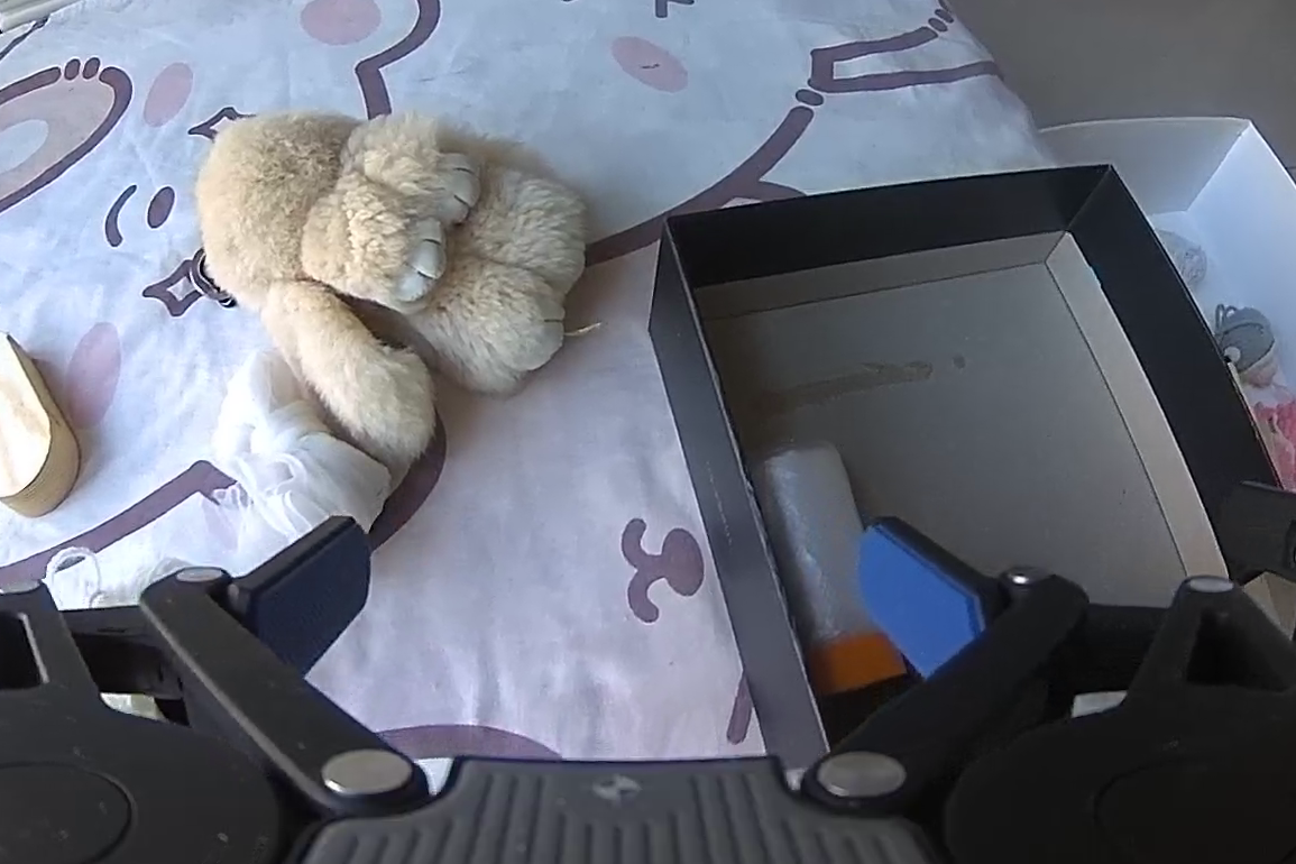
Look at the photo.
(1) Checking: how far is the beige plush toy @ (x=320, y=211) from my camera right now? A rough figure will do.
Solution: 28cm.
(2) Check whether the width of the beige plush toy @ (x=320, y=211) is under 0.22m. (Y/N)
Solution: Y.
